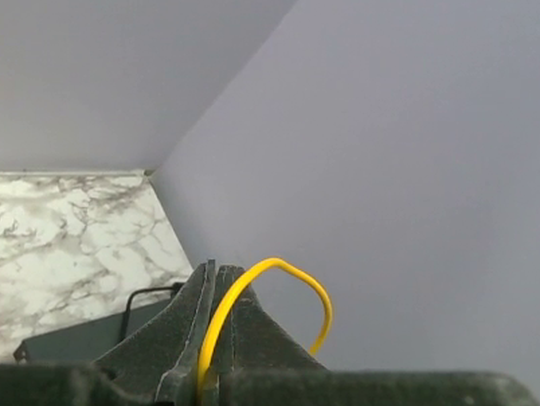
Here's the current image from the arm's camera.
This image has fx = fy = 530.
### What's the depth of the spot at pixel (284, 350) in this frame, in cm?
It's 8.6 cm away.

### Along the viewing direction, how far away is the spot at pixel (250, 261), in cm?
92.0 cm from the camera.

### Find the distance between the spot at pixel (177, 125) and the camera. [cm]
It's 95.4 cm away.

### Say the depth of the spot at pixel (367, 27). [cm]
It's roughly 76.6 cm from the lens.

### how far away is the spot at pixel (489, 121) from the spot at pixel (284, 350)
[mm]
Close to 661 mm.

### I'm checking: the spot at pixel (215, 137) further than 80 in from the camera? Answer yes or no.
no

